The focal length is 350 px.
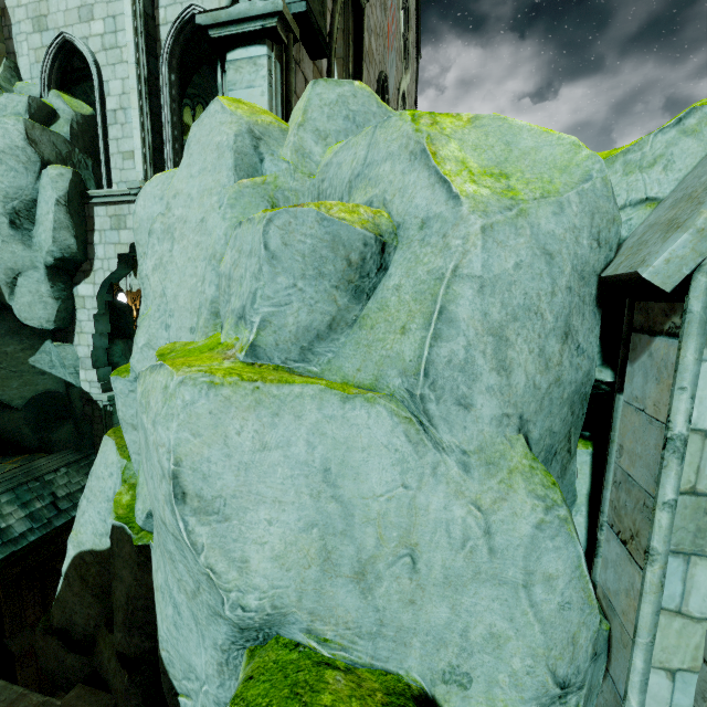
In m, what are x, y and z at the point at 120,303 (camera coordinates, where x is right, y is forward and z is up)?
(-9.74, 14.80, 2.11)

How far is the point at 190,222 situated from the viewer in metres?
4.19

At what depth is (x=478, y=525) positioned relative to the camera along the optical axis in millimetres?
2186

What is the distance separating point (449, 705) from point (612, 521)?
1747mm

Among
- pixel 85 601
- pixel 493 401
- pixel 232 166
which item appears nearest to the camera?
pixel 493 401

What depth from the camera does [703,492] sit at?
82.0 inches

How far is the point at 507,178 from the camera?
2420 millimetres

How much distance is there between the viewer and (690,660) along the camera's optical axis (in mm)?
2234

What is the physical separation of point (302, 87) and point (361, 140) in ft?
9.54

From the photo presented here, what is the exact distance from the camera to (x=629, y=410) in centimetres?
258

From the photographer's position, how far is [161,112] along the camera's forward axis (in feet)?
34.0

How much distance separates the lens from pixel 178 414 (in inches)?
82.8

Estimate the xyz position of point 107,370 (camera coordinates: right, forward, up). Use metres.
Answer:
(-8.65, 12.44, -0.60)

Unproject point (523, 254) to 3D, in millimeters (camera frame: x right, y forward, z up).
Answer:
(1077, 2246, 628)

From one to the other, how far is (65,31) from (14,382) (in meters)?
10.8

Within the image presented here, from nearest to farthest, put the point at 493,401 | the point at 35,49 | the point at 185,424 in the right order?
the point at 185,424
the point at 493,401
the point at 35,49

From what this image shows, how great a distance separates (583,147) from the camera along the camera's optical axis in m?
2.40

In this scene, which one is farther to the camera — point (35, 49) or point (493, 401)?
point (35, 49)

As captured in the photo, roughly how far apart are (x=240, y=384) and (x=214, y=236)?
2392mm

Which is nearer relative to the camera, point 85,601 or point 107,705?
point 107,705

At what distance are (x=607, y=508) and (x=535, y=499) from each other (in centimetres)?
111

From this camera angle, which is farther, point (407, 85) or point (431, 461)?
point (407, 85)

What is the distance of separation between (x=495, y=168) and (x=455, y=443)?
192 centimetres
